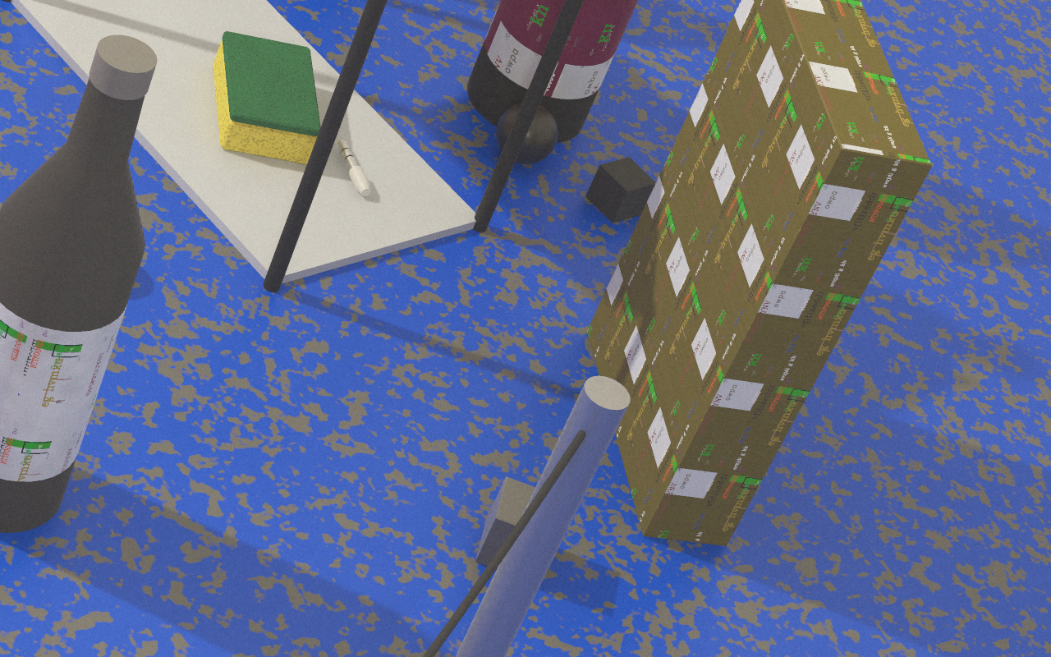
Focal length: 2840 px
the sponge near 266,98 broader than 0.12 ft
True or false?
true
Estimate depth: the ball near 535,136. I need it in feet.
6.4 ft
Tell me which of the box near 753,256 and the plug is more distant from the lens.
the plug
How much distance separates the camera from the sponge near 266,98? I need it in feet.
6.1 ft
